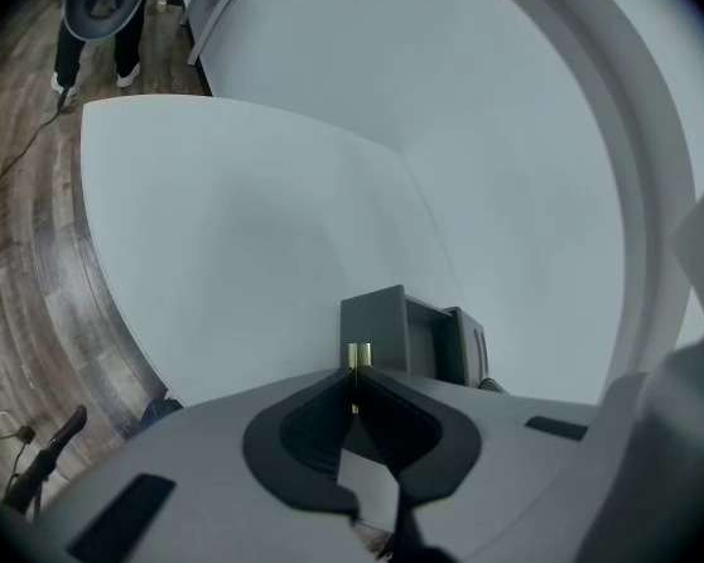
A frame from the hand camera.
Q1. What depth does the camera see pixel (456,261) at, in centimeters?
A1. 53.8 centimeters

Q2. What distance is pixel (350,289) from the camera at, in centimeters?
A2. 17.7 centimeters

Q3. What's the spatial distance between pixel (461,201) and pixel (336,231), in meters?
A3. 0.454 meters

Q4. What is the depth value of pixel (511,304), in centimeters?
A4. 49.8 centimeters

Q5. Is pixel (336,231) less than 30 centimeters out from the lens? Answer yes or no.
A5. Yes

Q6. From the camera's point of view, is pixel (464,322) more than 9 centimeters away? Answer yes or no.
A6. Yes

